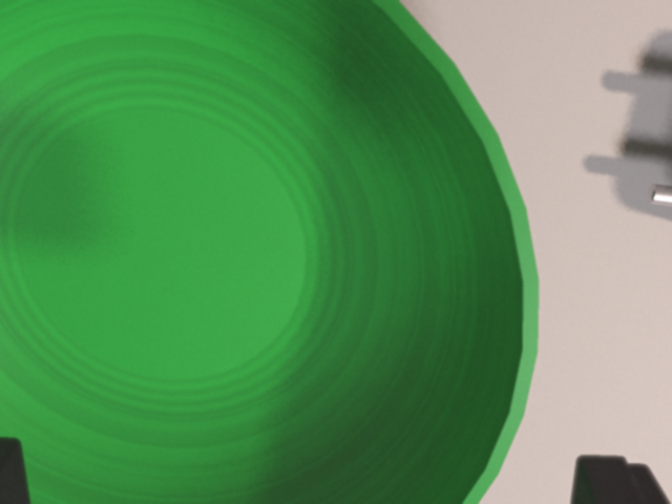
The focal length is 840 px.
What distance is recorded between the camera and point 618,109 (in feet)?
0.629

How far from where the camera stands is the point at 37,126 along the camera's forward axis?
7.86 inches

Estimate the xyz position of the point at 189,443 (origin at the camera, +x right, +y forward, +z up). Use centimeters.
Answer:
(-3.9, 22.4, -5.1)

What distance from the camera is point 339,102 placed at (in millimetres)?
183

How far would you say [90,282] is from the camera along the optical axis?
0.703ft

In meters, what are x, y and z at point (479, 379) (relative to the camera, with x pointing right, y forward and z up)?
(0.031, 0.182, -0.028)

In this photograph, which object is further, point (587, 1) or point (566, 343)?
point (566, 343)

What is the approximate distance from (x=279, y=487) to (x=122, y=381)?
0.164 feet

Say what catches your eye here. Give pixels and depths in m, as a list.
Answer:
- bowl (218,253): 0.209 m

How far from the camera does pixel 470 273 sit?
17.9 cm

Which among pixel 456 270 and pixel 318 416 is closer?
pixel 456 270

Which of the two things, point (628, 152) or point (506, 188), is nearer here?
point (506, 188)

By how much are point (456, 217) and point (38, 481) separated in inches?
5.06

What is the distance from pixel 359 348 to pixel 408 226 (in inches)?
1.45

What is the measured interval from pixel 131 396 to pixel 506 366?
0.105m

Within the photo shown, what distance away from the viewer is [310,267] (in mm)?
208

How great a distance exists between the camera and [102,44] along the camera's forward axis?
0.188 metres

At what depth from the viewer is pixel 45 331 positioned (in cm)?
22.0
